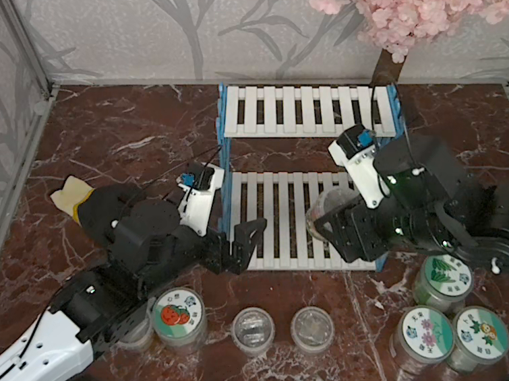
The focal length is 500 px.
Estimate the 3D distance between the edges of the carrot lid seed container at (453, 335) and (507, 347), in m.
0.081
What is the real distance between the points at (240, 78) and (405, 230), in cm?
78.4
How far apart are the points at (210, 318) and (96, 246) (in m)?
0.263
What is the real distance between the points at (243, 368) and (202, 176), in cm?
38.5
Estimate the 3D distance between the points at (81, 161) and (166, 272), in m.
0.564
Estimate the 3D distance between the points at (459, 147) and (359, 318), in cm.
46.9
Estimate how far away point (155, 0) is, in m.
1.092
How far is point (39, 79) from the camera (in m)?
1.223
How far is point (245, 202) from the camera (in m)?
0.997
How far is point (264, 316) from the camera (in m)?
0.811
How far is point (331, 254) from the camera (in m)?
0.924
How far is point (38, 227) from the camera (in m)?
0.985
